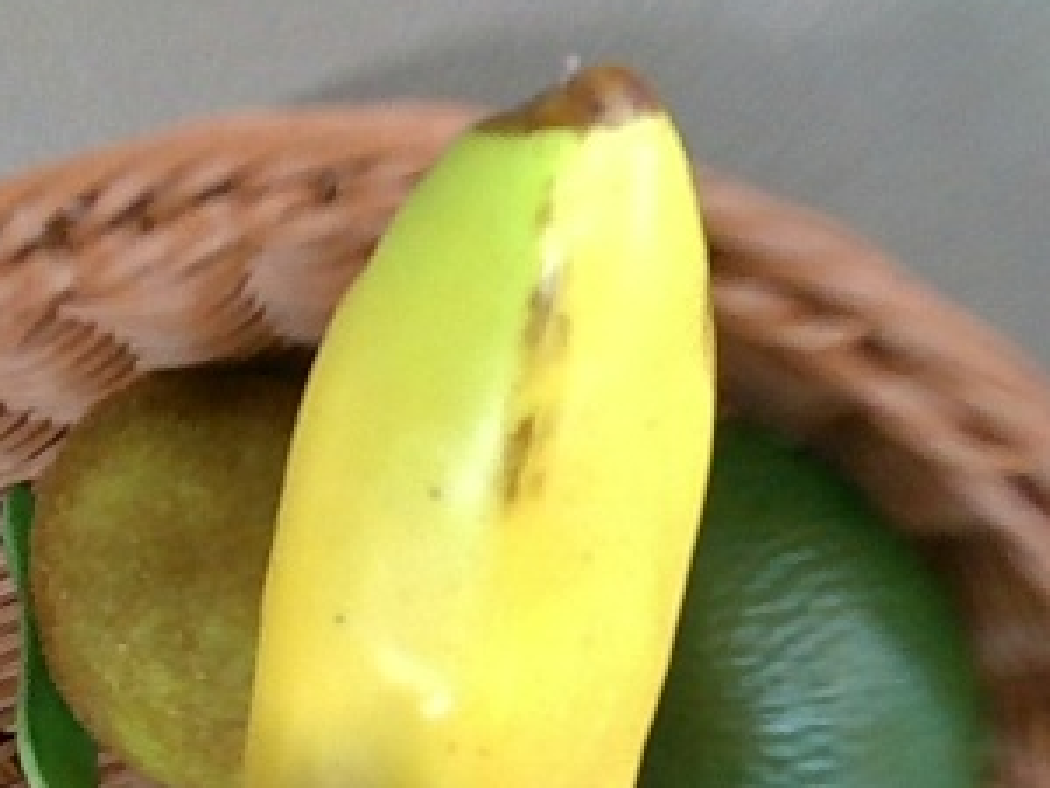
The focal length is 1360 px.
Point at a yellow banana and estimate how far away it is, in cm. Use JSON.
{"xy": [495, 488], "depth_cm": 12.1}
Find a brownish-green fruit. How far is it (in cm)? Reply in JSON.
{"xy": [159, 495], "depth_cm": 19.2}
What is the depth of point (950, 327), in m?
0.162
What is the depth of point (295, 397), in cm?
19.1
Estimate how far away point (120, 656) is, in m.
0.197
